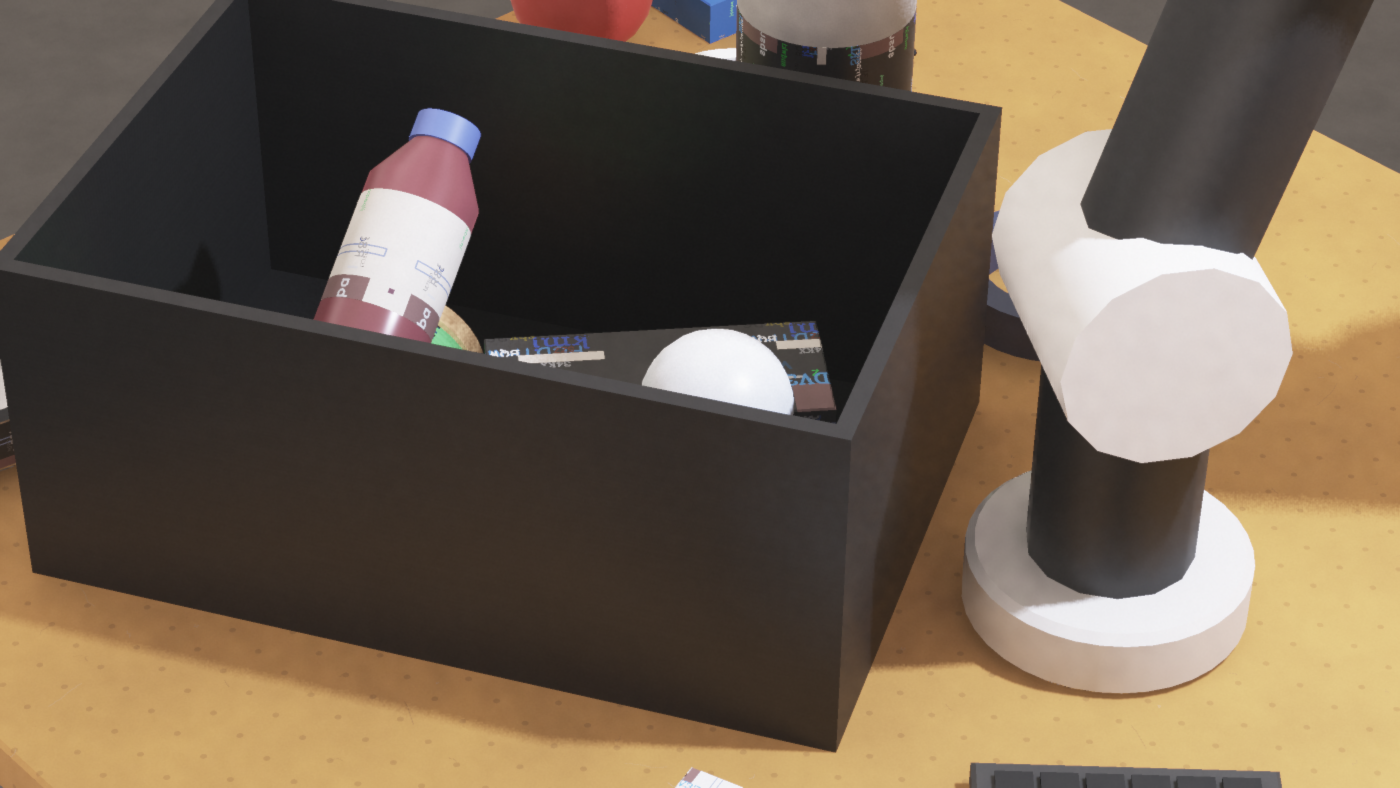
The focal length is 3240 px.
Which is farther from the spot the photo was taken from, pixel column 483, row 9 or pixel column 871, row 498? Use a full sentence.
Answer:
Between pixel column 483, row 9 and pixel column 871, row 498, the greater distance from the camera belongs to pixel column 483, row 9.
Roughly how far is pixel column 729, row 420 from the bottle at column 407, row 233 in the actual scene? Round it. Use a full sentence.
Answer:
The Euclidean distance from pixel column 729, row 420 to the bottle at column 407, row 233 measures 0.2 m.
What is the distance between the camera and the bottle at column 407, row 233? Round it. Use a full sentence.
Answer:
The range from the camera to the bottle at column 407, row 233 is 1.4 m.
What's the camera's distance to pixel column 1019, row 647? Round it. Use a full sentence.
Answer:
The distance between the lens and pixel column 1019, row 647 is 1.4 m.
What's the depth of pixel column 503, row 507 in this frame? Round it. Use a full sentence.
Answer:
From the lens, pixel column 503, row 507 is about 1.4 m away.
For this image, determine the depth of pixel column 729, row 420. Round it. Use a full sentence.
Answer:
The distance from the camera to pixel column 729, row 420 is 1.3 m.
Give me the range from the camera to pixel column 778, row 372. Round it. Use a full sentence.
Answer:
By my estimate, pixel column 778, row 372 is 1.4 m from the camera.
